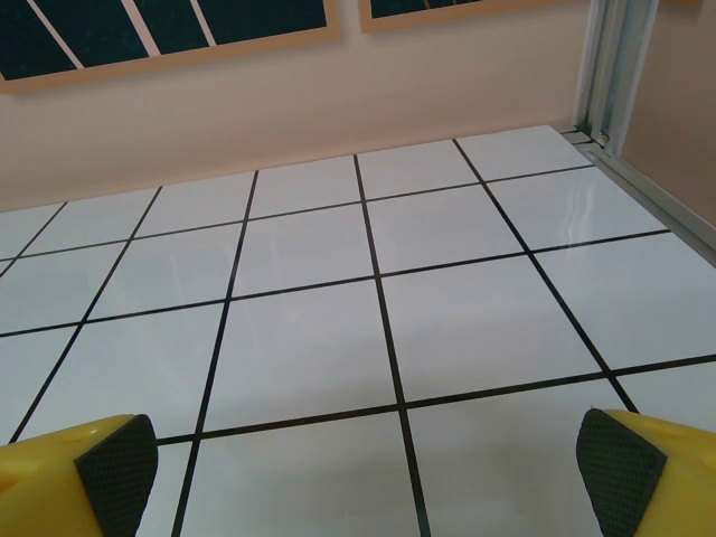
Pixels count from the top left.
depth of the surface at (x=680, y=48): 13.7 inches
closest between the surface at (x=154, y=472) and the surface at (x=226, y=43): The surface at (x=154, y=472)
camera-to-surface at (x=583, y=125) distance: 18.0 inches
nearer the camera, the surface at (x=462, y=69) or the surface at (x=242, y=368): The surface at (x=242, y=368)
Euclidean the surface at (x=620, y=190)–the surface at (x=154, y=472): 14.0 inches
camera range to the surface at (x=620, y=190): 13.1 inches
